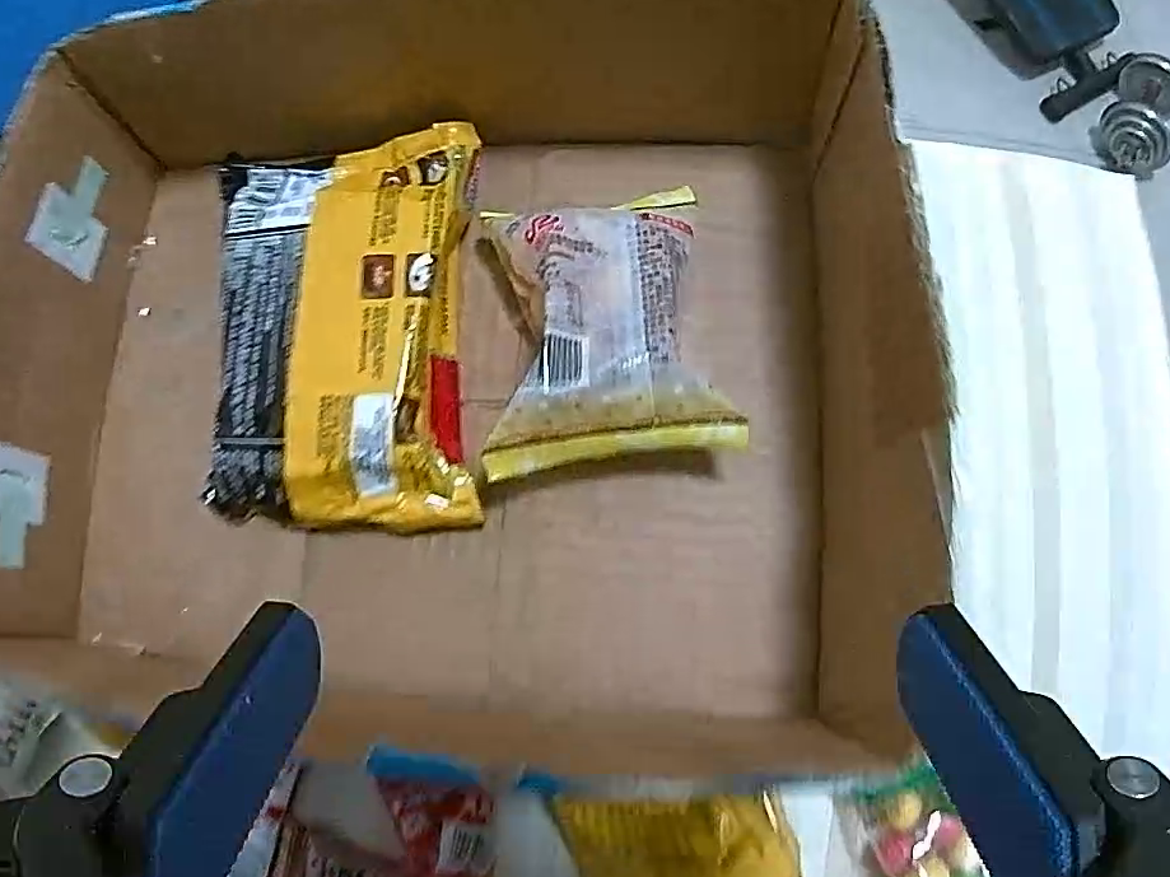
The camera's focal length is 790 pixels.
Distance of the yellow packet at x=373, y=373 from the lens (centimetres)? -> It's roughly 28.2 cm from the lens.
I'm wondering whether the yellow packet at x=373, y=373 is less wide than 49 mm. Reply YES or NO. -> NO
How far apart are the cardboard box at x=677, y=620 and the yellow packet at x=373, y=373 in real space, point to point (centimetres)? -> Best guess: 14.5 cm.
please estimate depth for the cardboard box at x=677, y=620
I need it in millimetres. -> Depth: 286 mm.
